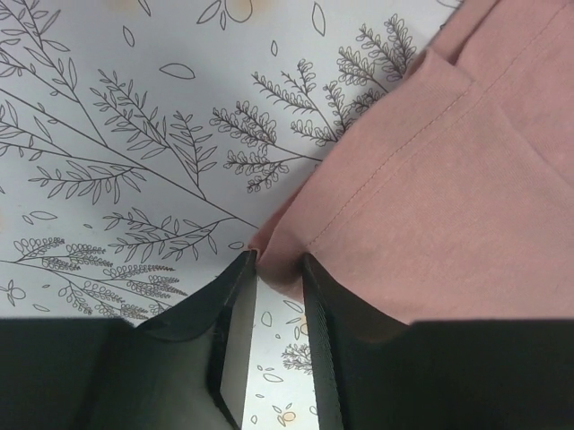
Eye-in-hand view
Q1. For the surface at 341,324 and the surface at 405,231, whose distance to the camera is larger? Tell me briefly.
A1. Farther: the surface at 405,231

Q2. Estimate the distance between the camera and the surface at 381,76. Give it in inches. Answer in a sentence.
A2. The depth is 5.0 inches.

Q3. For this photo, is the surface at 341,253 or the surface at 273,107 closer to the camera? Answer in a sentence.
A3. It looks like the surface at 273,107 is nearer.

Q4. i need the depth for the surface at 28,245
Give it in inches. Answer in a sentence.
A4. It's 5.4 inches away.

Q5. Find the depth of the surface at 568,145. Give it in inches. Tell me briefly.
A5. About 5.6 inches.

